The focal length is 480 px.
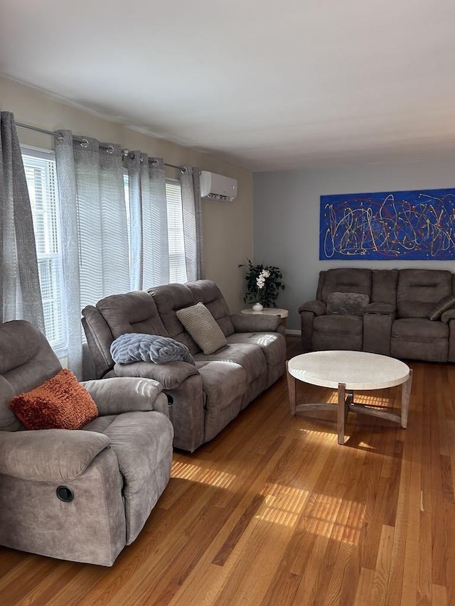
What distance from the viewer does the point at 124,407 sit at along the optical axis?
8.64ft

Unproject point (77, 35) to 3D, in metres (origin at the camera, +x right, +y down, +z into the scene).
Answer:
(-0.70, -1.24, 2.21)

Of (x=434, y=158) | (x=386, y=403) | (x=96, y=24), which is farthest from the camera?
(x=434, y=158)

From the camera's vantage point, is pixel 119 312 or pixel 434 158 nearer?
pixel 119 312

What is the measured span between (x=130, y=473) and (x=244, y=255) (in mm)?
4741

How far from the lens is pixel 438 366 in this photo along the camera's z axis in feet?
16.9

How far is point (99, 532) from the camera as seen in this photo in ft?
6.57

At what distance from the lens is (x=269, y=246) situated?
6793mm

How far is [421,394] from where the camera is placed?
14.0 feet

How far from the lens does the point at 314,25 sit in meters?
2.08

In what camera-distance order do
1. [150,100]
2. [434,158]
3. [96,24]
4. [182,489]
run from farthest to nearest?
[434,158] > [150,100] > [182,489] > [96,24]

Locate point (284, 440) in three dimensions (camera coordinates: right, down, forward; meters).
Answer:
(0.40, 0.97, 3.33)

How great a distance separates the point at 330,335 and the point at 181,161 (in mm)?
2566

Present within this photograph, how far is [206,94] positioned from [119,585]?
109 inches

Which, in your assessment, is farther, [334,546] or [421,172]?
[421,172]

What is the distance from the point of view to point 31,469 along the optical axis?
197 cm

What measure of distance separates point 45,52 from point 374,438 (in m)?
3.12

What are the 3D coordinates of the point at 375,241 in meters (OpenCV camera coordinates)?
(1.92, -0.80, 6.15)

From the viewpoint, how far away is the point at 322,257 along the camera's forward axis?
648 cm

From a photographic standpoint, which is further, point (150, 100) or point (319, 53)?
point (150, 100)

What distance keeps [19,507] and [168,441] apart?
29.5 inches

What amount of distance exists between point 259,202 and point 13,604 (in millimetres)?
5705

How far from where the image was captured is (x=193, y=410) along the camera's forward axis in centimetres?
305
